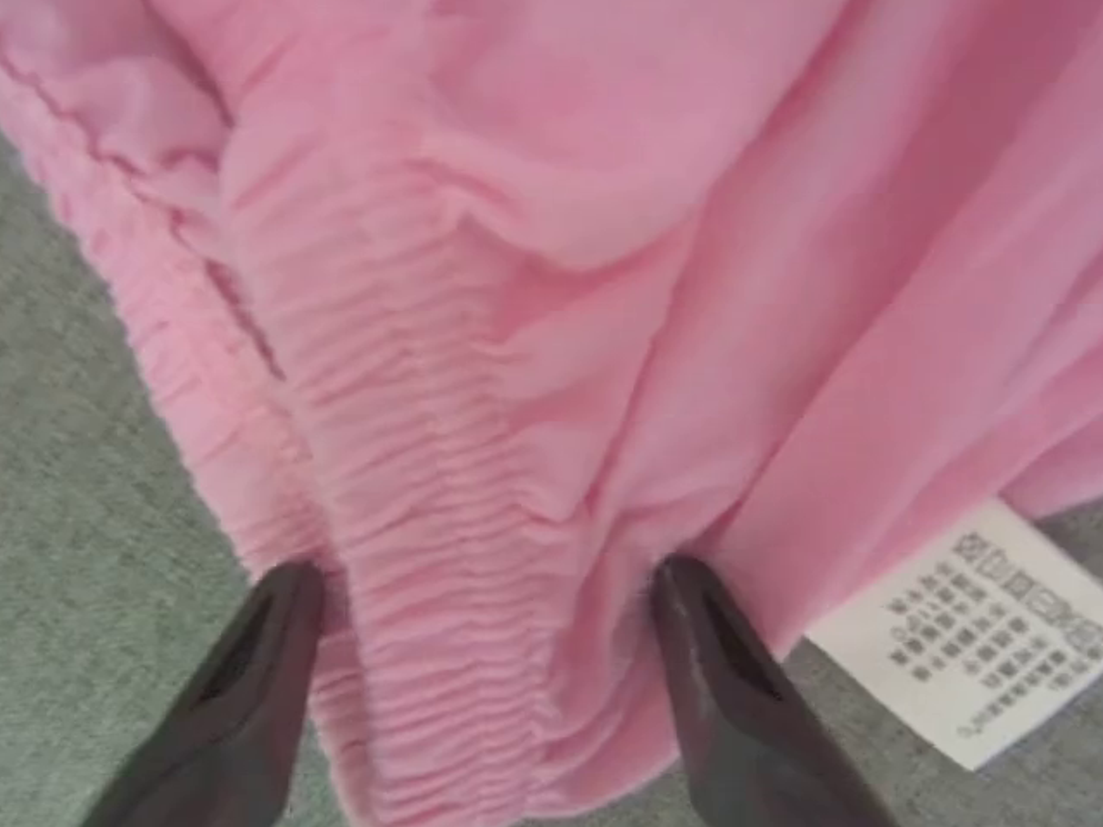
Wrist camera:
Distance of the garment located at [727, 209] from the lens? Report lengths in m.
0.092 meters
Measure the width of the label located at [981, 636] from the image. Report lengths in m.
0.029 meters
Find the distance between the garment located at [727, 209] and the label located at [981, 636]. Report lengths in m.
0.063 meters
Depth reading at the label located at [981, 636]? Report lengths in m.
0.106 meters
